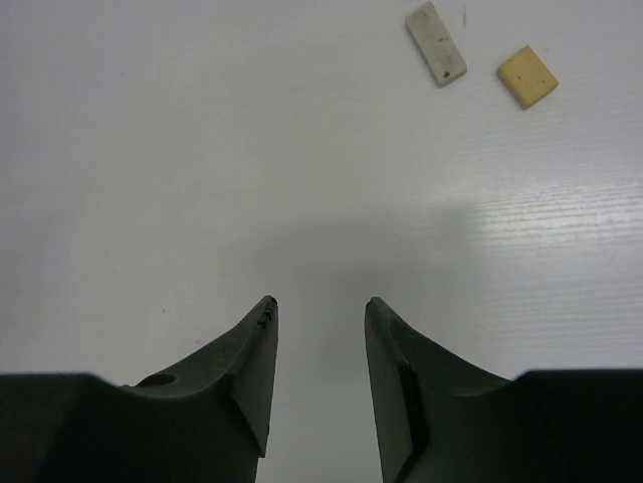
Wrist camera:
Query: Is the yellowish beige block at 523,74 positioned less than 0.3 metres from the arm's fingertips? (yes/no)
Result: Yes
Query: Determine if the end effector, advanced 0.08 metres along its pointing direction, would still be short of the small off-white rectangular block at 429,32. (yes/no)
Result: Yes
Query: gripper has to go left to reach the small off-white rectangular block at 429,32? (yes/no)
Result: No
